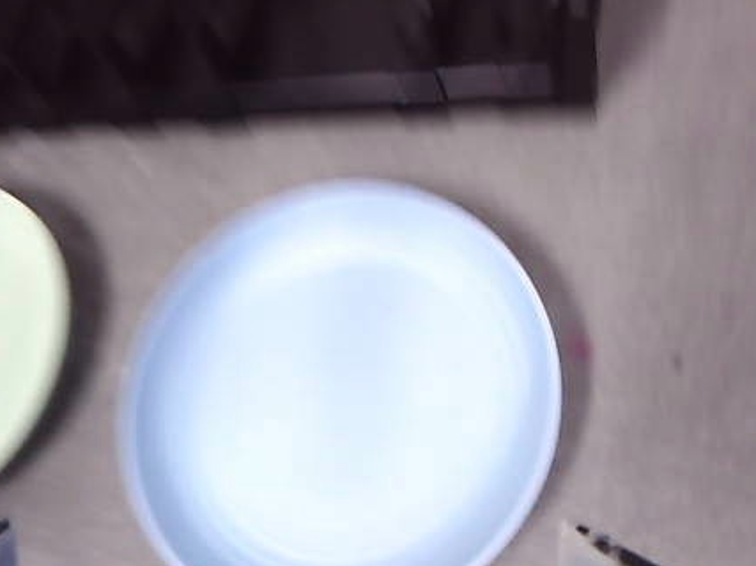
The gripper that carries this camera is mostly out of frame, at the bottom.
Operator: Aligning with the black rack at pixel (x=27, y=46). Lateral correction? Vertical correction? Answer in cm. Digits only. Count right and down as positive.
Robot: -15.2, -8.8
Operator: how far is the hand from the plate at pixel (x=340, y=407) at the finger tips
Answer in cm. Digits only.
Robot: 23.7
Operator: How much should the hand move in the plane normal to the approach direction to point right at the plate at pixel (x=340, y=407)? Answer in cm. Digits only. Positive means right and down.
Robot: 1.7, 7.0
